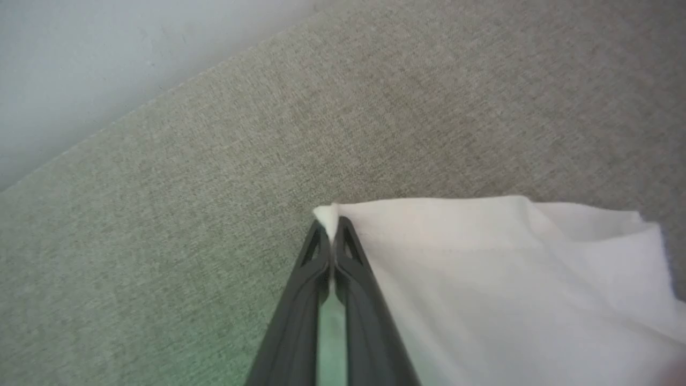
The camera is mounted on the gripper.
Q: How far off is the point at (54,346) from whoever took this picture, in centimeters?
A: 10.0
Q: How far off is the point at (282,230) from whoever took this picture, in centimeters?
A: 10.7
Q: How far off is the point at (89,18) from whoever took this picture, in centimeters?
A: 17.1
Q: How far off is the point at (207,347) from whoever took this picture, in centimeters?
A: 9.6
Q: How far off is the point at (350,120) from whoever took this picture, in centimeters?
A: 12.1
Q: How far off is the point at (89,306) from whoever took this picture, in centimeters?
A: 10.4
